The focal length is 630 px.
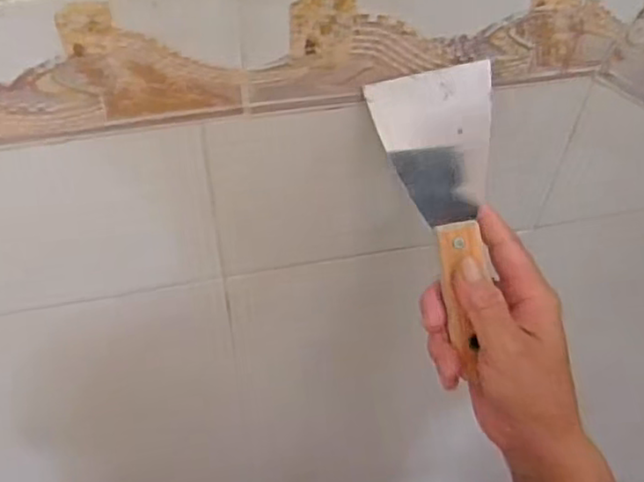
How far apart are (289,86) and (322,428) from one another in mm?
805

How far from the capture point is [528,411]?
333 mm

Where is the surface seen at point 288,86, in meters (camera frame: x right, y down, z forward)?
(-0.019, -0.087, 0.354)

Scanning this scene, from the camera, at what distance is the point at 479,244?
1.187 feet

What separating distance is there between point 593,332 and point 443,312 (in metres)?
1.778

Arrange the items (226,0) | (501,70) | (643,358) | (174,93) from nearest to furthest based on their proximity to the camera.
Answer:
(226,0) < (174,93) < (501,70) < (643,358)

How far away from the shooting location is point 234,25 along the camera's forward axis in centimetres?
32.1

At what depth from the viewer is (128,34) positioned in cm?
31.1

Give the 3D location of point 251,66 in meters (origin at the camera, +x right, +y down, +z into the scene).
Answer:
(-0.038, -0.094, 0.340)

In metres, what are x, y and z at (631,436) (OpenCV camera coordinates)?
(0.934, 0.591, 1.902)

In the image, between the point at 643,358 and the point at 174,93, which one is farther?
the point at 643,358

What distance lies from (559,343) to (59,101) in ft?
0.970

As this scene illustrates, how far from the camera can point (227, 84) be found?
0.345 m

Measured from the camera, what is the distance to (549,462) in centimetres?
33.6

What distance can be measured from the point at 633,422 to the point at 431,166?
73.43 inches

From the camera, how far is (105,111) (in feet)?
1.112

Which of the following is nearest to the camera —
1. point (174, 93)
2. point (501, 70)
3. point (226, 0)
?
point (226, 0)

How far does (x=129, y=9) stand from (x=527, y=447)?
11.98 inches

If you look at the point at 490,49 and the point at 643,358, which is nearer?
the point at 490,49

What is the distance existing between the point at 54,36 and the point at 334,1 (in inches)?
5.49

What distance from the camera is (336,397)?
103.7cm

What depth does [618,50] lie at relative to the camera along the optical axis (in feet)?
1.280
